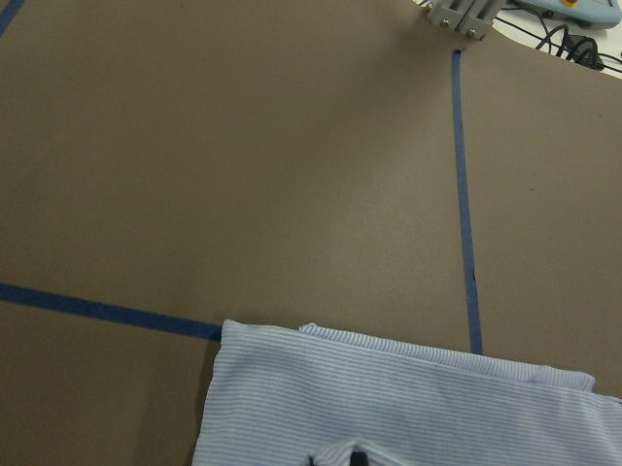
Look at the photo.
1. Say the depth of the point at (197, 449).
approx. 25.0 cm
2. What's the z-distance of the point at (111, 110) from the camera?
approx. 33.9 cm
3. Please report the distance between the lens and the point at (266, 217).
approx. 33.3 cm
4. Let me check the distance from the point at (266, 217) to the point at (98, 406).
approx. 16.1 cm
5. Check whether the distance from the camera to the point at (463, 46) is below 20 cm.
no
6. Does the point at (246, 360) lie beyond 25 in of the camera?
no
